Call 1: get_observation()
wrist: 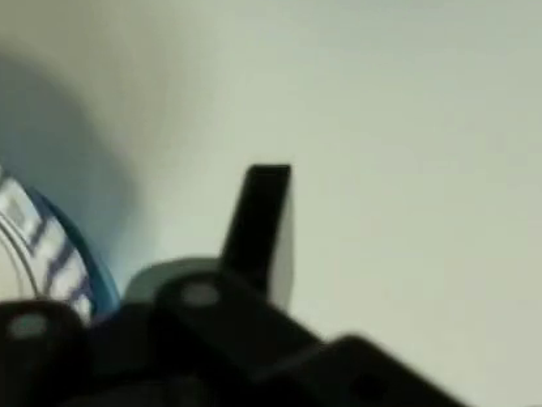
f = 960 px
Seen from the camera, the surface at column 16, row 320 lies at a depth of 11.1 cm.
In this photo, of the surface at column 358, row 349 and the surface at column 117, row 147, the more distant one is the surface at column 117, row 147.
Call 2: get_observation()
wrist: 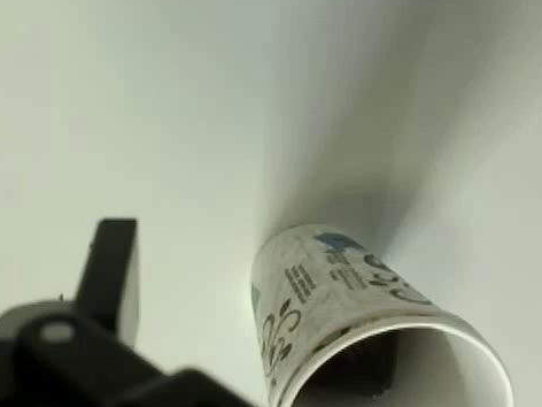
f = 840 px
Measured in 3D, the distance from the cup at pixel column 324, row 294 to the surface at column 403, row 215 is 10.8 cm.
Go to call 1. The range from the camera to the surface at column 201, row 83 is 42.2 cm.
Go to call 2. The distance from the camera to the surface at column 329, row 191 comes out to 40.6 cm.
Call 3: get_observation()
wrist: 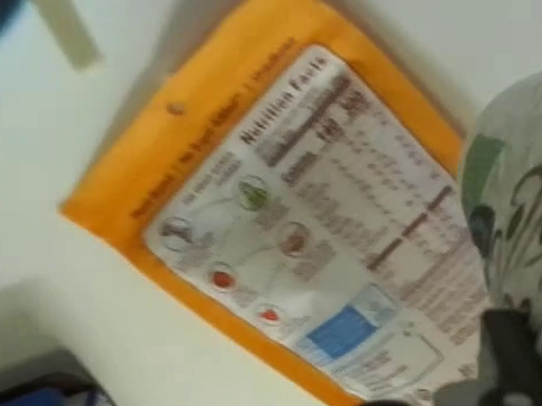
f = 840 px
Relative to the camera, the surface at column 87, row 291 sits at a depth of 39.6 cm.
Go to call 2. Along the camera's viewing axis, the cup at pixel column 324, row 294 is 32.6 cm out.
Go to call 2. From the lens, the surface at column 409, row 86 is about 39.7 cm away.
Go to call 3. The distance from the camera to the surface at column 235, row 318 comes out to 38.0 cm.
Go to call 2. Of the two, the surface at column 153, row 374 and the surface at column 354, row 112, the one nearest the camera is the surface at column 153, row 374.
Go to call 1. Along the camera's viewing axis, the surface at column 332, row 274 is 44.9 cm out.
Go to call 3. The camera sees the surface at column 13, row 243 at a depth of 38.6 cm.
